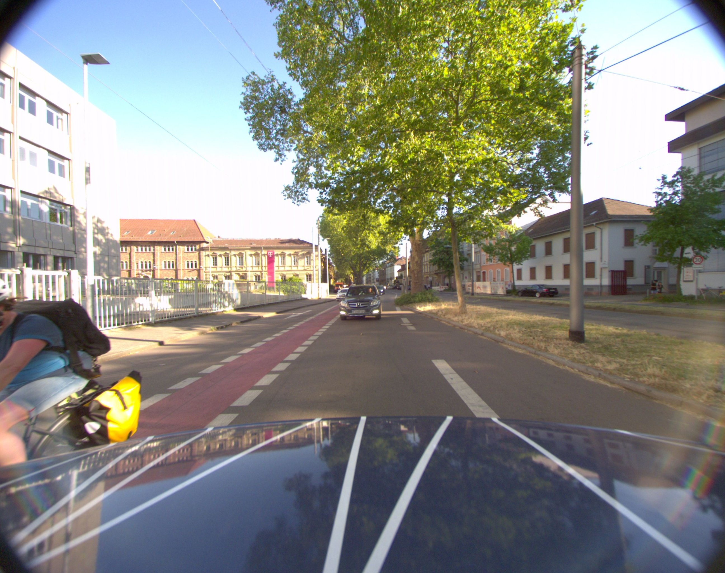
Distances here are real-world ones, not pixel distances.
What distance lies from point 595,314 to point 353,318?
12.4 meters

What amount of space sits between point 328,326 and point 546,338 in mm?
7385

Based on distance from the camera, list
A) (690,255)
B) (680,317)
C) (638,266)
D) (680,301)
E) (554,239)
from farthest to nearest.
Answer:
(554,239), (638,266), (690,255), (680,301), (680,317)

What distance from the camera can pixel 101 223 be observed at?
28.8 m

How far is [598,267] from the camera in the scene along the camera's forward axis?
27.6m

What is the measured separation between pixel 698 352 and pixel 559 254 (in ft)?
109

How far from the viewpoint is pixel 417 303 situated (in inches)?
691

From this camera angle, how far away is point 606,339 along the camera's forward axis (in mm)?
6333

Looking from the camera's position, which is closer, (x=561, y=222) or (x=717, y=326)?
(x=717, y=326)

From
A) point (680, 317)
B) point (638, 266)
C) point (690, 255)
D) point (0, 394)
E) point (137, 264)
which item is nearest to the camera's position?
point (0, 394)

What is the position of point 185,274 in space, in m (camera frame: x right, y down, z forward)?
(-37.74, -3.26, 53.93)

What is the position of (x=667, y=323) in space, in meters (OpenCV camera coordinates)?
(12.05, 1.35, 10.11)

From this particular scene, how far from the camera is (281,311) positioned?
56.5ft

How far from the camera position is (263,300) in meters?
19.8

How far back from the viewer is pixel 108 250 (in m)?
29.7

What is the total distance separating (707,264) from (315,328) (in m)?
30.0

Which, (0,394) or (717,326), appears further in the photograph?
(717,326)

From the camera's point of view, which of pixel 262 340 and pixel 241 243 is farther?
pixel 241 243

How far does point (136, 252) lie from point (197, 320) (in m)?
56.9

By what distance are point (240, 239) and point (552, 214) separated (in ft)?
203

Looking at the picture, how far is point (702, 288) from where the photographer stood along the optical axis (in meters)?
19.7

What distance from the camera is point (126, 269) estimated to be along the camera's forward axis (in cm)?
5277

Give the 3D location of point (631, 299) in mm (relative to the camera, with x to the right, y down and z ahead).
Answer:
(23479, 892, 22347)
